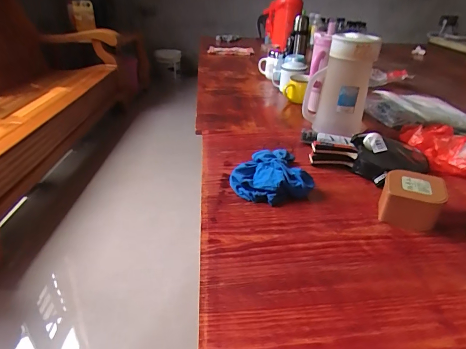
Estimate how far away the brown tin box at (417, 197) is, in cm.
62.0
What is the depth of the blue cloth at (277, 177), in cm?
70.4
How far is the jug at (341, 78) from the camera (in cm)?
91.2
